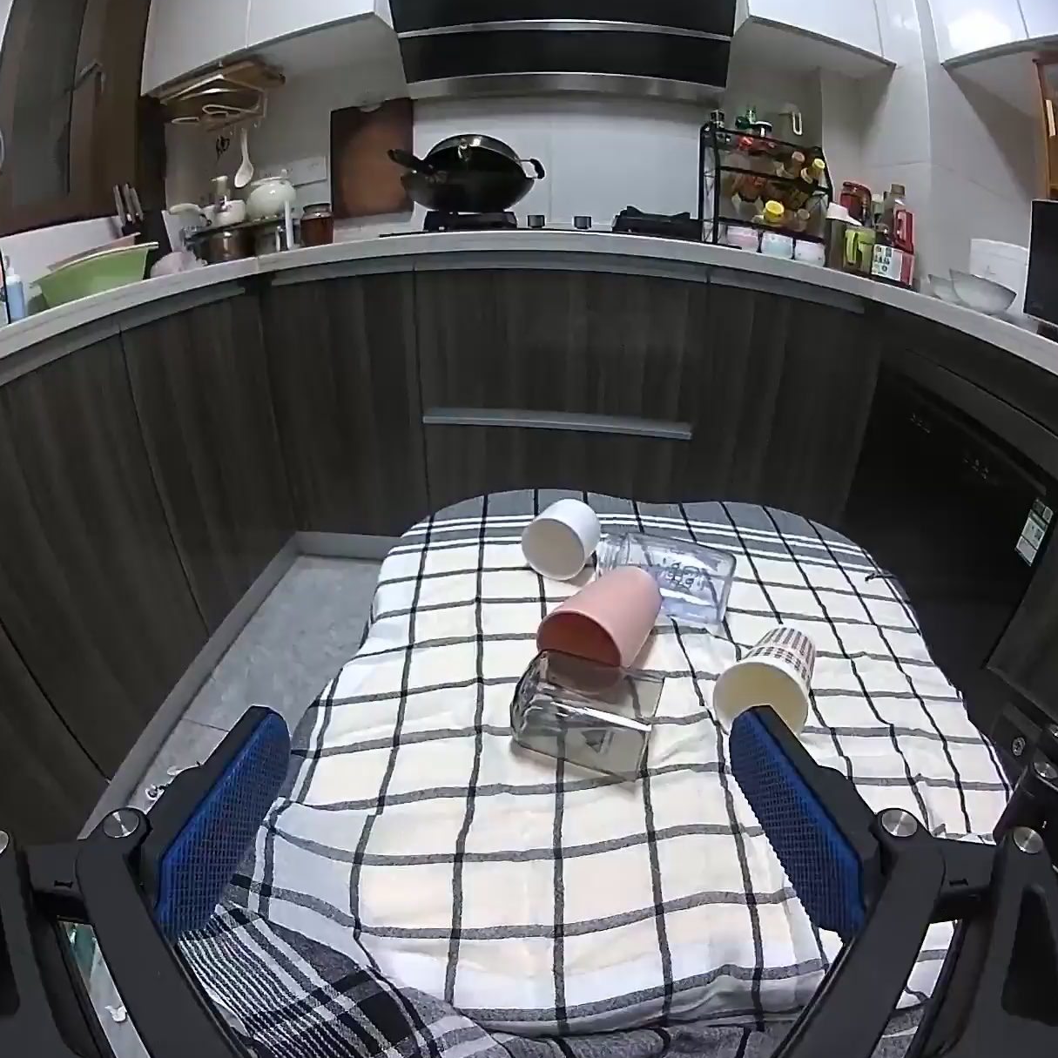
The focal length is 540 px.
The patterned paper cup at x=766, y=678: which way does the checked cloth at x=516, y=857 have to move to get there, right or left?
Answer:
right
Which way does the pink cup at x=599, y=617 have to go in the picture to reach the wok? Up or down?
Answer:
up
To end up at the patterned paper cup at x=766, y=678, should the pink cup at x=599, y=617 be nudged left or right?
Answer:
right
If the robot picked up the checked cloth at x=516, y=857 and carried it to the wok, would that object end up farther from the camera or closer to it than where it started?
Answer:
farther
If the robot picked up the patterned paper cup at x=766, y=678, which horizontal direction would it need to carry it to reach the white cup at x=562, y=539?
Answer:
left
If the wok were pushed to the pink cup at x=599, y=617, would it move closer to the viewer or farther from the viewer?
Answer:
closer
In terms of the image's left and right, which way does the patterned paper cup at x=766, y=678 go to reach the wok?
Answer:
left
